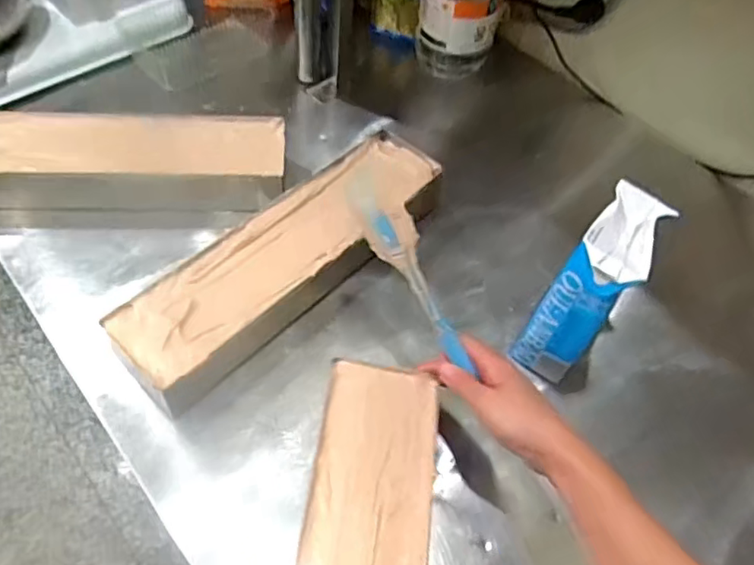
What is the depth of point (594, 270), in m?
0.520
